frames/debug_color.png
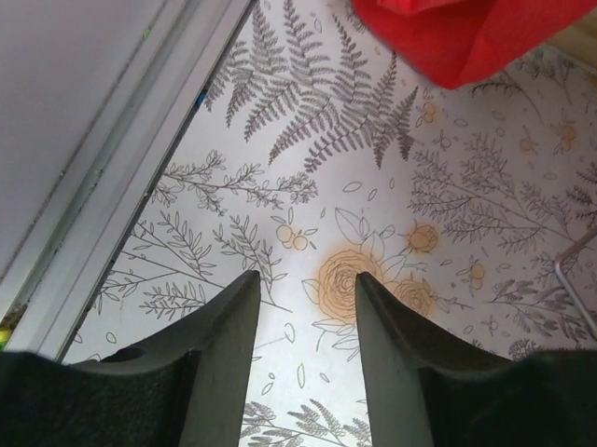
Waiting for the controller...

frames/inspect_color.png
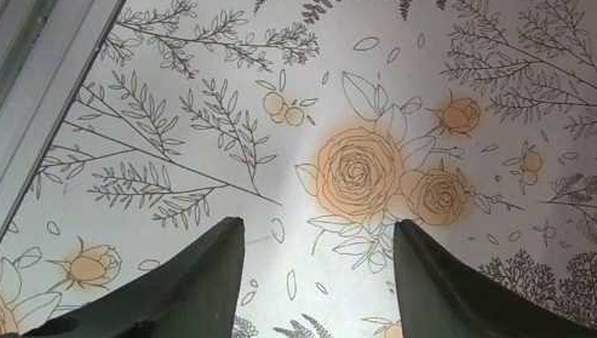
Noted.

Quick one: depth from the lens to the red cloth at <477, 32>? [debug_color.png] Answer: 204 mm
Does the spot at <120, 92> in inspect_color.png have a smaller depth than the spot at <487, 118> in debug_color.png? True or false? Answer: true
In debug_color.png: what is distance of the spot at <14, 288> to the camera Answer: 189 mm
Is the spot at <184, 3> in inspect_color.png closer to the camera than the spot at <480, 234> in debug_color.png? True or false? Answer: true
